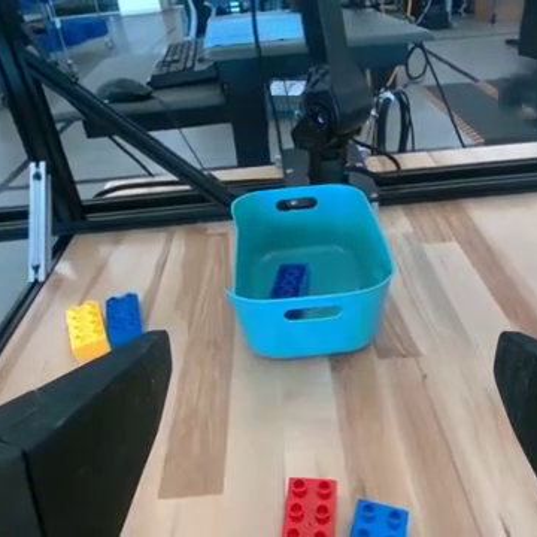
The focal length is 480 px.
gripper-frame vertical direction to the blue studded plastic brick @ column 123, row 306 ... Down
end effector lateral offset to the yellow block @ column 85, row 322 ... Left 210 millimetres
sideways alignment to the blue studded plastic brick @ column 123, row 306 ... Left 180 millimetres
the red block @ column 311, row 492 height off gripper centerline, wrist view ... Down 194 millimetres
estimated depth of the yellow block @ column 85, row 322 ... 468 millimetres
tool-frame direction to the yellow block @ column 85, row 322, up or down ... Down
